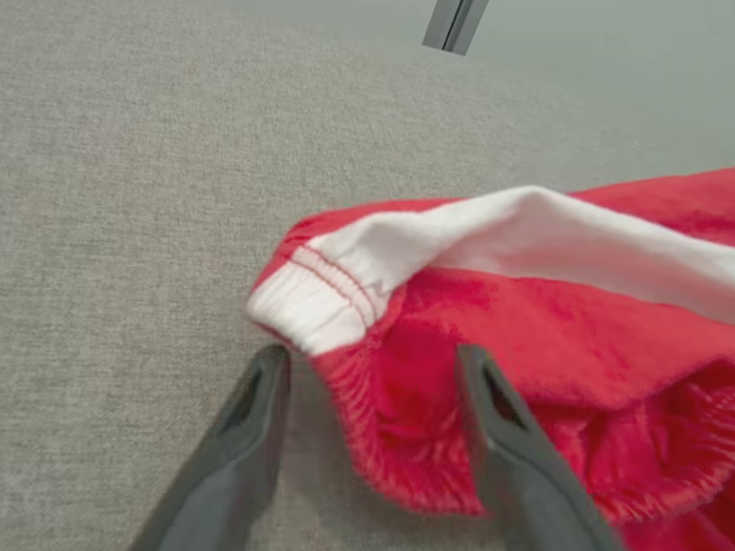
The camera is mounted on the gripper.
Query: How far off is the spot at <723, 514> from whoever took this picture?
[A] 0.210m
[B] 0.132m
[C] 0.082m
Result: [B]
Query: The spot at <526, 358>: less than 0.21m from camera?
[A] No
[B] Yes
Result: [B]
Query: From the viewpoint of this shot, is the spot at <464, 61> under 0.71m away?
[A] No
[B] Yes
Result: [B]
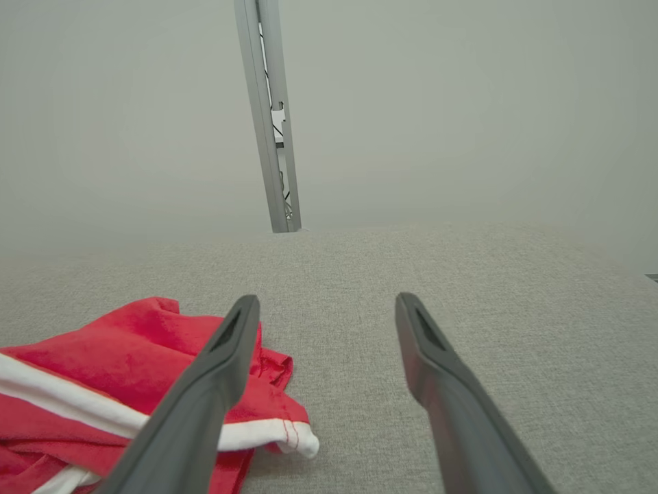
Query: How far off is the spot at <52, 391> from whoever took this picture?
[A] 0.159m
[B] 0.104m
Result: [A]
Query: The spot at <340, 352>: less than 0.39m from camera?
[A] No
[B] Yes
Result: [B]
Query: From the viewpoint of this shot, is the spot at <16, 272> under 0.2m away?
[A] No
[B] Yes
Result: [A]
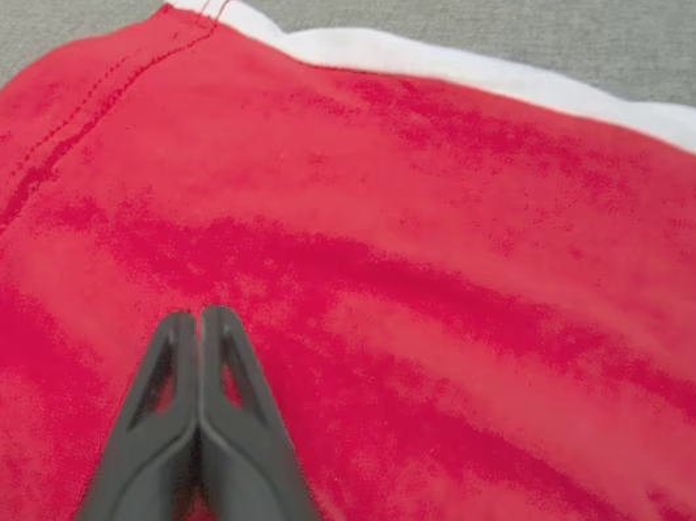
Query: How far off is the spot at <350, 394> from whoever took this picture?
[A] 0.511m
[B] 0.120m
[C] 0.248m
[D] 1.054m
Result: [B]
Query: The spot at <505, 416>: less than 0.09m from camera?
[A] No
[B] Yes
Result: [A]
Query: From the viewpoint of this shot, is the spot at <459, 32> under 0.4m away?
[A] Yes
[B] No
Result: [A]
